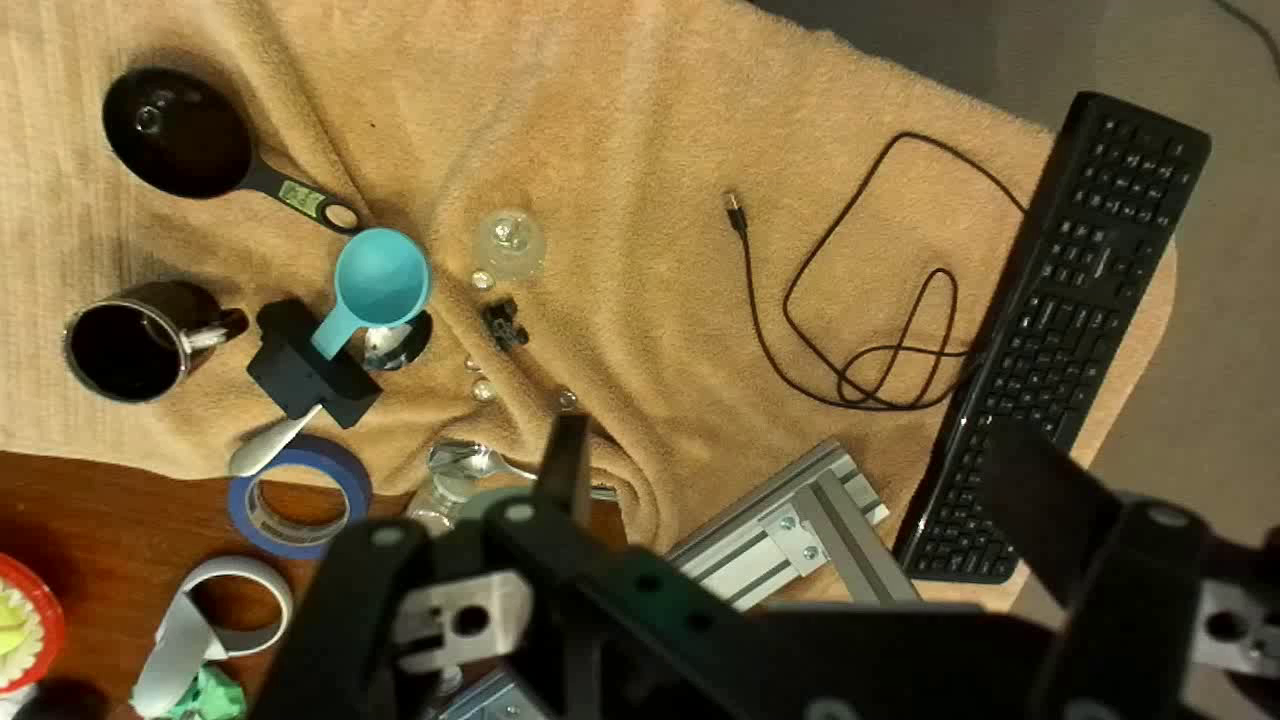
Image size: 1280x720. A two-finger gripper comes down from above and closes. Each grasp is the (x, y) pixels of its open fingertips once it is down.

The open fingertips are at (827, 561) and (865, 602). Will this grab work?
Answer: Yes

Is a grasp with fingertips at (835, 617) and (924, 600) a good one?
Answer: No

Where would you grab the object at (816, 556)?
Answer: [[821, 598], [922, 549]]

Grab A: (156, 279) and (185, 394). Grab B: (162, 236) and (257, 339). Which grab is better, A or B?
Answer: A

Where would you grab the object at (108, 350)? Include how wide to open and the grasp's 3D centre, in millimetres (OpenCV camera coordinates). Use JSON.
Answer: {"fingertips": [[101, 283], [210, 376]], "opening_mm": 90, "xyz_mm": [-341, -22, 513]}

